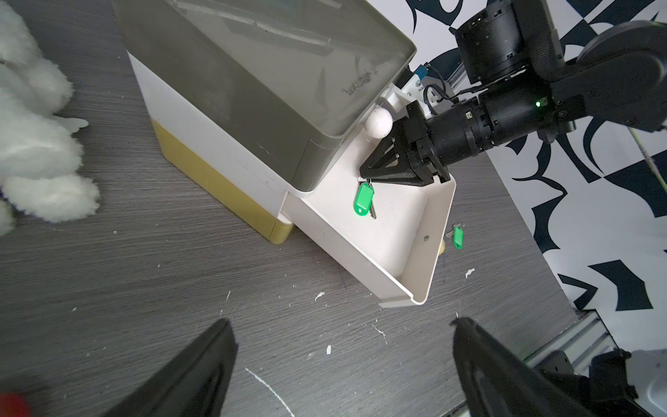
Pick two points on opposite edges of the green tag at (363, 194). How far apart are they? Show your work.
Physical span ≈ 4.5 cm
Edges: (359, 215), (367, 182)
Apparent span = √((367 − 359)² + (215 − 182)²) = 34 px
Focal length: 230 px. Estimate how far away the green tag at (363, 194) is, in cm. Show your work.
Distance from the camera = focal length × physical span ÷ apparent span = 230 × 4.5 ÷ 34 = 30.4 cm
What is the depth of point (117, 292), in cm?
23.6
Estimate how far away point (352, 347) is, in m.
0.306
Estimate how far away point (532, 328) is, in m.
0.457
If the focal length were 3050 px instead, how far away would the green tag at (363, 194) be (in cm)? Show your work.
Distance from the camera = focal length × physical span ÷ apparent span = 3050 × 4.5 ÷ 34 = 403.7 cm
